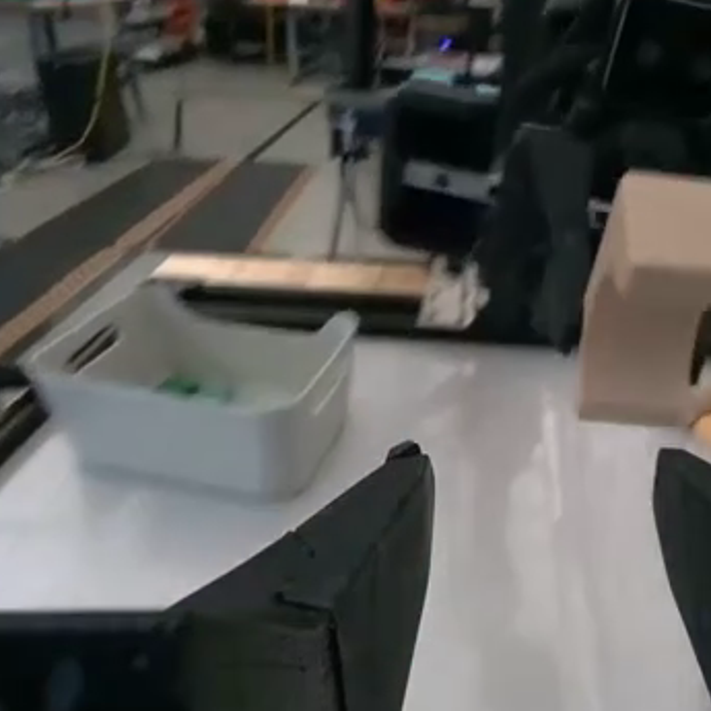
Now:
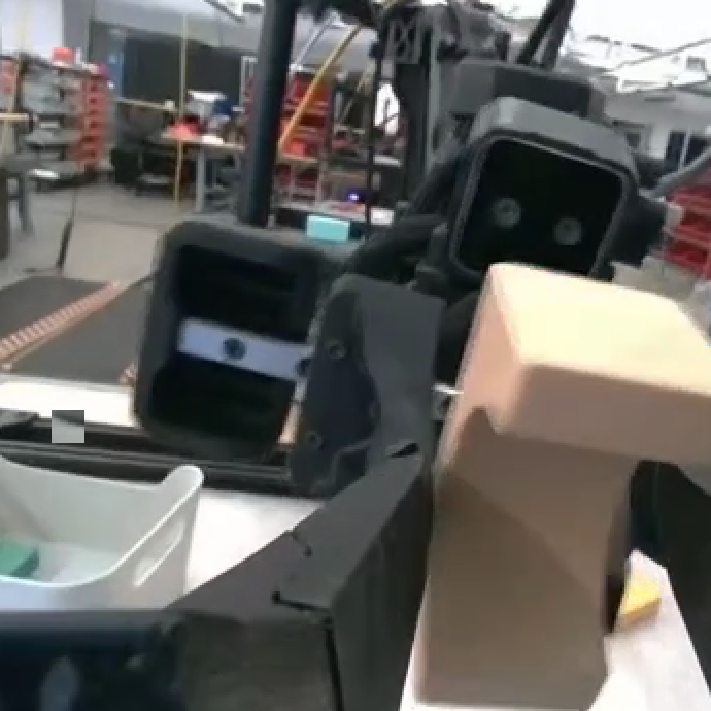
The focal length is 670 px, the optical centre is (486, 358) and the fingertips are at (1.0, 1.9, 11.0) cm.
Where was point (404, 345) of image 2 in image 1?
[564, 185]
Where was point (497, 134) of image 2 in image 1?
out of view
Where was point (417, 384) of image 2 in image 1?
[575, 210]
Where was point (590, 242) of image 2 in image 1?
out of view
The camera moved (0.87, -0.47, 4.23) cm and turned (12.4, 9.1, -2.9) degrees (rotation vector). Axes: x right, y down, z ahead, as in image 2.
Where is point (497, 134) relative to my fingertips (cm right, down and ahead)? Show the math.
In image 1: out of view, so can't triangulate
Depth by eye ≈ 18.0 cm
Right of the camera = (x - centre x) × depth / focal length = (497 - 486) × 18.0 / 670 = 0.3 cm
Down from the camera = (y - centre y) × depth / focal length = (134 - 358) × 18.0 / 670 = -6.0 cm
Offset = (right, down, depth) - fingertips = (0.3, -6.0, 18.0) - (1.0, 1.9, 11.0) = (-0.7, -7.9, 7.0) cm
Would closing now pinch that exact spot? no
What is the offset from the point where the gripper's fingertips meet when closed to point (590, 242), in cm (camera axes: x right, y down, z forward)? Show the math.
In image 1: out of view, so can't triangulate
Depth by eye ≈ 19.4 cm
Right of the camera = (x - centre x) × depth / focal length = (590 - 486) × 19.4 / 670 = 3.0 cm
Down from the camera = (y - centre y) × depth / focal length = (242 - 358) × 19.4 / 670 = -3.4 cm
Offset = (right, down, depth) - fingertips = (3.0, -3.4, 19.4) - (1.0, 1.9, 11.0) = (2.0, -5.3, 8.4) cm
Would closing now pinch that exact spot? no
